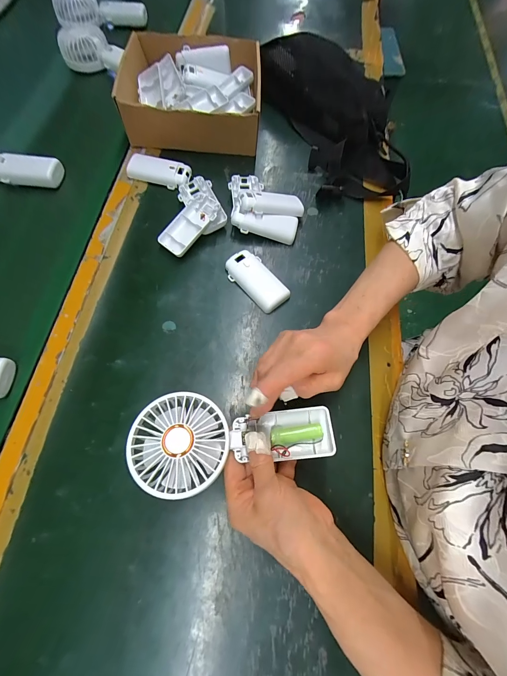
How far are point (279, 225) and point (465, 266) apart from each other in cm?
23.2

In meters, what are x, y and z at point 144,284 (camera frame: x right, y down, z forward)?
(-0.145, -0.071, 0.374)

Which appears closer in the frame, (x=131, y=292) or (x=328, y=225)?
(x=131, y=292)

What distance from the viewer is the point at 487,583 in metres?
0.169

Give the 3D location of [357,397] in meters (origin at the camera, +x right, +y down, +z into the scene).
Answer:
(0.121, 0.069, 0.328)

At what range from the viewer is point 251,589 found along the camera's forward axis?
0.261m

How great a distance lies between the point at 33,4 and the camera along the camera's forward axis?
2.138 ft

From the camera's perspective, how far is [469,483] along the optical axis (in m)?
0.199

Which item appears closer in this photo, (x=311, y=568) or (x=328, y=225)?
(x=311, y=568)

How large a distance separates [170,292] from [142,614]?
0.332 meters

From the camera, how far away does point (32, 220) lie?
42.6cm

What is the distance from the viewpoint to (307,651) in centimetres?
24.8

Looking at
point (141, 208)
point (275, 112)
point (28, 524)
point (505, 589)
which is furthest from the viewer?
point (275, 112)

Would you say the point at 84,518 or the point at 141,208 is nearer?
the point at 84,518

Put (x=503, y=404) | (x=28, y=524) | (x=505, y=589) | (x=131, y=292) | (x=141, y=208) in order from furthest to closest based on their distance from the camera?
(x=141, y=208) → (x=131, y=292) → (x=28, y=524) → (x=503, y=404) → (x=505, y=589)

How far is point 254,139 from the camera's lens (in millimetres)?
453

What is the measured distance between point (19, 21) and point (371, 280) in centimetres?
104.7

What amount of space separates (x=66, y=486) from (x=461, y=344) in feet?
1.314

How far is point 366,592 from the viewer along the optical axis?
0.674 ft

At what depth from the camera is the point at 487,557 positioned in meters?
0.176

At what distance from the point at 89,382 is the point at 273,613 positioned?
0.295m

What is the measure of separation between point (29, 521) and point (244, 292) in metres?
0.331

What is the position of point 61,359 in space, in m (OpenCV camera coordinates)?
(-0.225, 0.025, 0.331)
